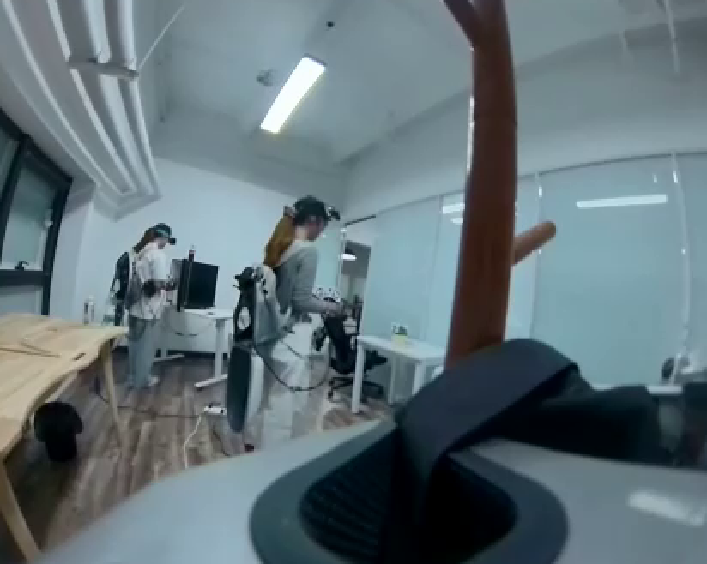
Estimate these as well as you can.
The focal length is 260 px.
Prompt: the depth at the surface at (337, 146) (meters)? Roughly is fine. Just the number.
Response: 4.0

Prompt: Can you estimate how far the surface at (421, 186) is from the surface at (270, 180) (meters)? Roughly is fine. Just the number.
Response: 2.3

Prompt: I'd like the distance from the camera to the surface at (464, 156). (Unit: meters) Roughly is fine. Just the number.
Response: 2.7

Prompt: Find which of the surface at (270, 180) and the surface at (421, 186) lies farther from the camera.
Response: surface at (270, 180)

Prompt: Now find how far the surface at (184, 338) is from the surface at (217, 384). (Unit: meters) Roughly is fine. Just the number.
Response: 1.0

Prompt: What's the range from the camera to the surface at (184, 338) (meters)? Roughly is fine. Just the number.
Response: 3.1

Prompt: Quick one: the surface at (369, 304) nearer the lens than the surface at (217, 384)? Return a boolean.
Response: False

